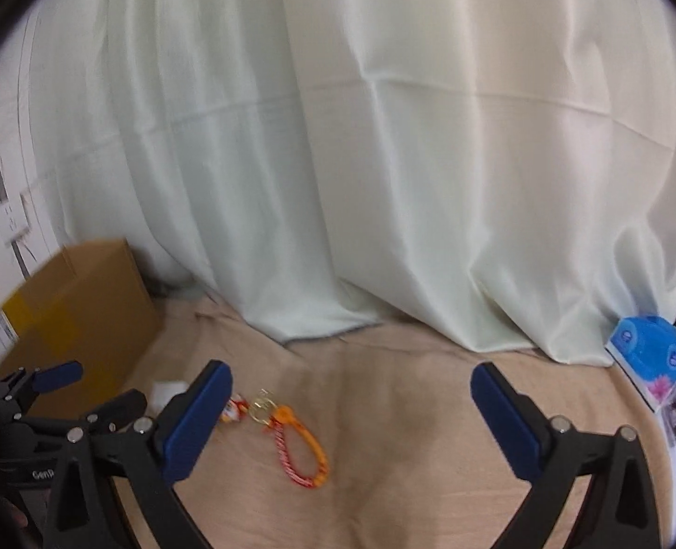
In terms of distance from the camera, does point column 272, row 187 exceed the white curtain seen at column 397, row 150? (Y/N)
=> Y.
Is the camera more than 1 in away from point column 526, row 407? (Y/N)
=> Y.
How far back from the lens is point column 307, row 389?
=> 30.7 cm.
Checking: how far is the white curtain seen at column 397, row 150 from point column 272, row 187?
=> 17.6 cm.
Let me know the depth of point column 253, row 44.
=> 24.0 cm.
